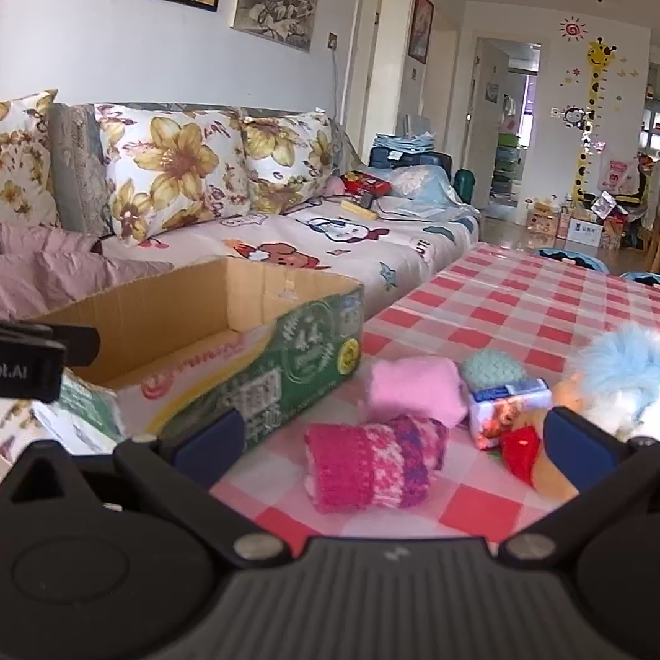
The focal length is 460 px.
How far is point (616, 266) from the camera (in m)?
3.418
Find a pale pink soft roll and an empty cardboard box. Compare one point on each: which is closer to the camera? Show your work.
Pale pink soft roll: at (413, 389), depth ~ 38.2 cm
Empty cardboard box: at (226, 362), depth ~ 30.2 cm
Compare the depths: 30.2 < 38.2
Closer to the camera: empty cardboard box
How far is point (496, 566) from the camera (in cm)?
5.1
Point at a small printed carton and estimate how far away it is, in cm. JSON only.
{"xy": [506, 411], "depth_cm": 37.5}
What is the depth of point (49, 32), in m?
0.799
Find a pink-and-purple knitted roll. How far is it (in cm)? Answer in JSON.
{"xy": [373, 464], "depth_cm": 28.5}
